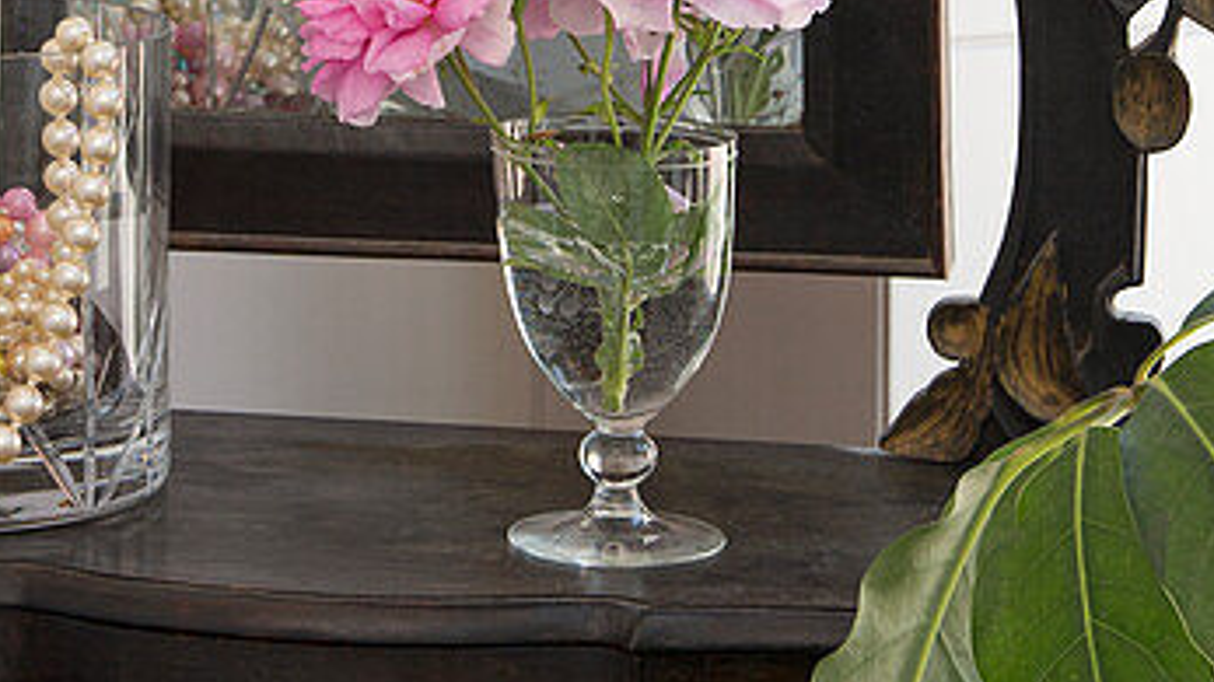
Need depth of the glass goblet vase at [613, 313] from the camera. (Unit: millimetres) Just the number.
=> 1532
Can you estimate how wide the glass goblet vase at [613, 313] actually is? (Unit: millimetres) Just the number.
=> 60
